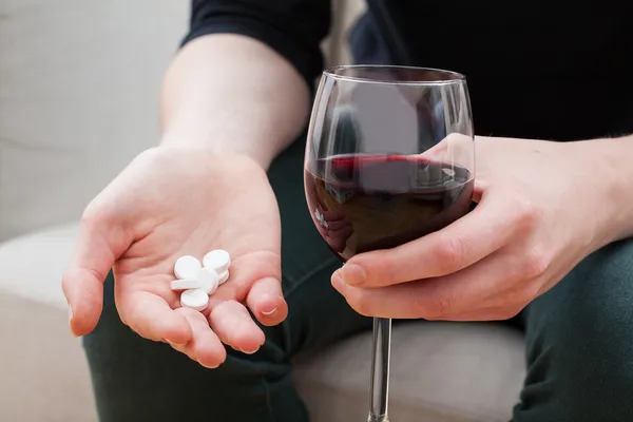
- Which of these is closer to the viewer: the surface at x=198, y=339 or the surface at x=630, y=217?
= surface at x=198, y=339
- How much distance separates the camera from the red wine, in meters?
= 0.514
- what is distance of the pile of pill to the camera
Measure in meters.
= 0.575
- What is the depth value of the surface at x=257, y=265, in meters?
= 0.601
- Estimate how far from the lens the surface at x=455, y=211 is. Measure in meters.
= 0.529
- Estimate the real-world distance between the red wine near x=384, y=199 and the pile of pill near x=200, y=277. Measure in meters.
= 0.118
